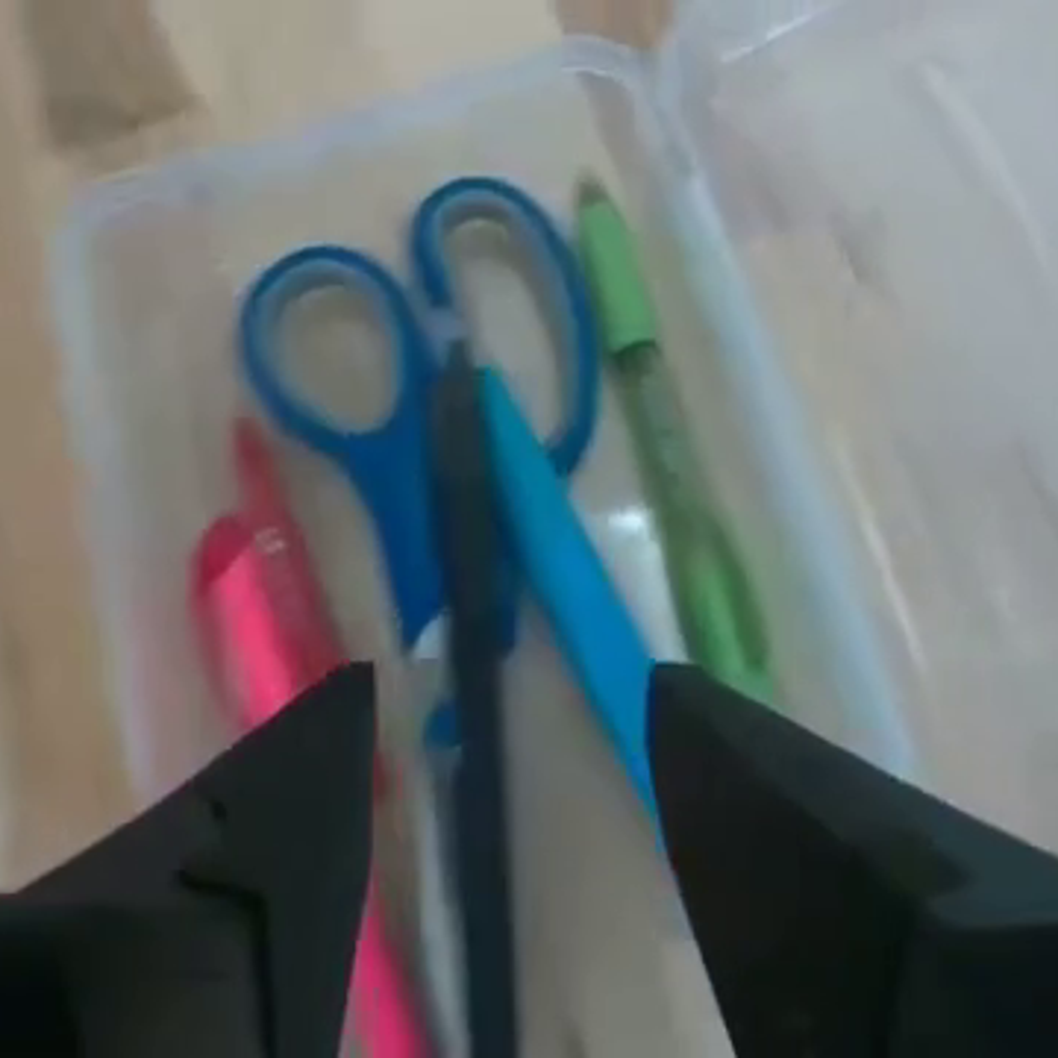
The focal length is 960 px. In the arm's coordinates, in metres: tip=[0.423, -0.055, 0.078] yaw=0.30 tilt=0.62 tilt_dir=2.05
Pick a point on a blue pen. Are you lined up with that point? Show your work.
Blue pen: pixel (553, 592)
Going straight down, the gripper lands at: (531, 736)
Gap right in the image ≈ 0.005 m
Gap up in the image ≈ 0.027 m
Image right, in the arm's axes = (cos(yaw), sin(yaw)) = (cos(0.30), sin(0.30)) = (0.955, 0.296)
Image up, in the arm's axes = (-sin(yaw), cos(yaw)) = (-0.296, 0.955)
Move = gap right × image right + gap up × image up = 0.005 × (0.955, 0.296) + 0.027 × (-0.296, 0.955) = (-0.003, 0.027) m
Target = tip + move = (0.423, -0.055) + (-0.003, 0.027) = (0.420, -0.028) m
Distance to move = √((-0.003)² + 0.027²) = 0.027 m
Lined up (within 0.02 m)? 0.027 ≥ 0.02, so no
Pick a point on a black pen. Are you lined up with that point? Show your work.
Black pen: pixel (465, 592)
Going straight down, the gripper lands at: (531, 736)
Gap right in the image ≈ -0.012 m
Gap up in the image ≈ 0.028 m
Image right, in the arm's axes = (cos(yaw), sin(yaw)) = (cos(0.30), sin(0.30)) = (0.955, 0.296)
Image up, in the arm's axes = (-sin(yaw), cos(yaw)) = (-0.296, 0.955)
Move = gap right × image right + gap up × image up = -0.012 × (0.955, 0.296) + 0.028 × (-0.296, 0.955) = (-0.020, 0.023) m
Target = tip + move = (0.423, -0.055) + (-0.020, 0.023) = (0.403, -0.032) m
Distance to move = √((-0.020)² + 0.023²) = 0.030 m
Lined up (within 0.02 m)? 0.030 ≥ 0.02, so no
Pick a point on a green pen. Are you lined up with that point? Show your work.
Green pen: pixel (671, 442)
Going straight down, the gripper lands at: (531, 736)
Gap right in the image ≈ 0.030 m
Gap up in the image ≈ 0.061 m
Image right, in the arm's axes = (cos(yaw), sin(yaw)) = (cos(0.30), sin(0.30)) = (0.955, 0.296)
Image up, in the arm's axes = (-sin(yaw), cos(yaw)) = (-0.296, 0.955)
Move = gap right × image right + gap up × image up = 0.030 × (0.955, 0.296) + 0.061 × (-0.296, 0.955) = (0.011, 0.067) m
Target = tip + move = (0.423, -0.055) + (0.011, 0.067) = (0.434, 0.012) m
Distance to move = √(0.011² + 0.067²) = 0.068 m
Lined up (within 0.02 m)? 0.068 ≥ 0.02, so no
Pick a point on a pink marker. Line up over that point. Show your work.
Pink marker: pixel (260, 601)
Going straight down, the gripper lands at: (531, 736)
Gap right in the image ≈ -0.054 m
Gap up in the image ≈ 0.027 m
Image right, in the arm's axes = (cos(yaw), sin(yaw)) = (cos(0.30), sin(0.30)) = (0.955, 0.296)
Image up, in the arm's axes = (-sin(yaw), cos(yaw)) = (-0.296, 0.955)
Move = gap right × image right + gap up × image up = -0.054 × (0.955, 0.296) + 0.027 × (-0.296, 0.955) = (-0.060, 0.010) m
Target = tip + move = (0.423, -0.055) + (-0.060, 0.010) = (0.363, -0.045) m
Distance to move = √((-0.060)² + 0.010²) = 0.061 m
Lined up already (within 0.02 m)? 0.061 ≥ 0.02, so no
